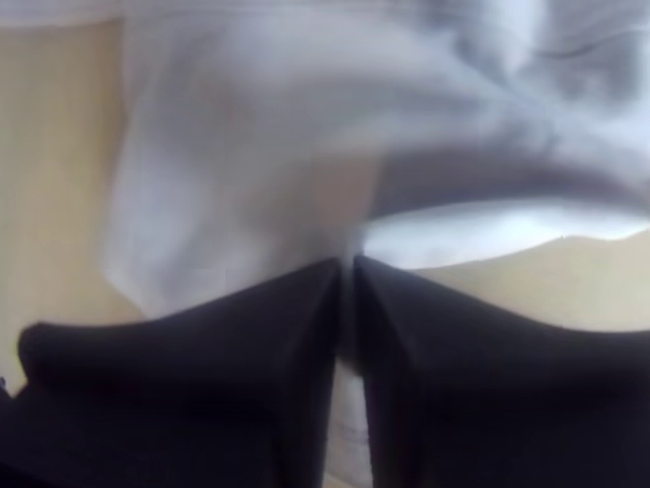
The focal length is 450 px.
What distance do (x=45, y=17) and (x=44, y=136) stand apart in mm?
63

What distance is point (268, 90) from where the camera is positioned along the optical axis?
13.8cm

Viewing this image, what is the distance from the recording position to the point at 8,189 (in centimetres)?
20.2

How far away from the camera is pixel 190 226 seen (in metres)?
0.16

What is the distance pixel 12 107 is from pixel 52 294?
0.10 meters

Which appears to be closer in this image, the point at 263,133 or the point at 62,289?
the point at 263,133

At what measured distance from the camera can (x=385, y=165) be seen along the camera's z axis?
130mm

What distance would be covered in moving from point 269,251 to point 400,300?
3.20 inches

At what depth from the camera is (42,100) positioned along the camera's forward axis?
0.19m

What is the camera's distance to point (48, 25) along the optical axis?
18.2cm

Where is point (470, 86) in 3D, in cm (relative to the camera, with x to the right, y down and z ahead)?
(4.1, -4.4, 11.9)

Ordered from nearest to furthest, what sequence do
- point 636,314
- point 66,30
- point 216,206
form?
point 636,314, point 216,206, point 66,30

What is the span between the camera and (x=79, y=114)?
177mm

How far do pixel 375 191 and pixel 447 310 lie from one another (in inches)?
2.82

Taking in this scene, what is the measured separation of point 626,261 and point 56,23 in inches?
10.35

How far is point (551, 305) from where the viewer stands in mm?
125

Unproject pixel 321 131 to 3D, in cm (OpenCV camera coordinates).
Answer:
(-0.1, -3.4, 13.5)

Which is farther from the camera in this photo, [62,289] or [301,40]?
[62,289]

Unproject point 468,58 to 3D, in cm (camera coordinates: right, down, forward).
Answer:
(4.1, -5.2, 11.7)

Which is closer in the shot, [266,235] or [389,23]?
[389,23]

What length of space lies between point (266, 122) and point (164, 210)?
0.170 ft

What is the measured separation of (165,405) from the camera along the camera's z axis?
0.04 meters

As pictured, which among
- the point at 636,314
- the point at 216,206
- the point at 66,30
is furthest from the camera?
the point at 66,30
